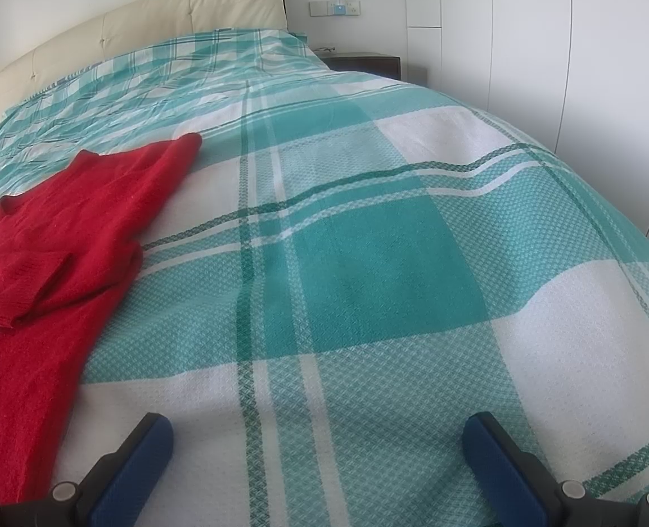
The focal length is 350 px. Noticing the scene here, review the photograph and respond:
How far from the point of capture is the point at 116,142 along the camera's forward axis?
0.385m

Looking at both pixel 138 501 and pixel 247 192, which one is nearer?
pixel 138 501

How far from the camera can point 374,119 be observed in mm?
245

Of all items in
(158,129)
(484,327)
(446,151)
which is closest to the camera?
(484,327)

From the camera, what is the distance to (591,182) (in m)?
0.735

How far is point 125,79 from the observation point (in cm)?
109.1

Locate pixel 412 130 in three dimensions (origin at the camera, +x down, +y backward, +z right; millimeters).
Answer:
(-93, -221, 60)

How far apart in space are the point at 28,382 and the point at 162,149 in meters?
0.218

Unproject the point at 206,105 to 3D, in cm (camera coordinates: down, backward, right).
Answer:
(-22.6, -42.8, -16.0)

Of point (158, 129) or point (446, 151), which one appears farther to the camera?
point (158, 129)

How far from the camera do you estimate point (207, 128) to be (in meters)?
0.313

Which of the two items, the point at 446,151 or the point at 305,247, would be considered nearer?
the point at 305,247

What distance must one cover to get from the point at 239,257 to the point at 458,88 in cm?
153.0

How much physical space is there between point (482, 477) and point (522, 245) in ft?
0.339

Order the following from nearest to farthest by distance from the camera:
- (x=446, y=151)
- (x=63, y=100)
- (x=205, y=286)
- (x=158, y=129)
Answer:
(x=205, y=286) < (x=446, y=151) < (x=158, y=129) < (x=63, y=100)

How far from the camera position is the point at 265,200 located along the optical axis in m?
0.192

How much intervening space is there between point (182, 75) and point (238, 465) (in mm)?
1292

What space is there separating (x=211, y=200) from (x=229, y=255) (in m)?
0.057

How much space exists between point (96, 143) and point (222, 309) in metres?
0.508

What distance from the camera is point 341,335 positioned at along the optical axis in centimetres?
11.6

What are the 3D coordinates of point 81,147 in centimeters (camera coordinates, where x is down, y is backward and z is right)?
(-21.8, -46.6, -40.9)

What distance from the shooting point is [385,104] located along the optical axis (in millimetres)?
268

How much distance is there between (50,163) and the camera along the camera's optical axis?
1.418 feet
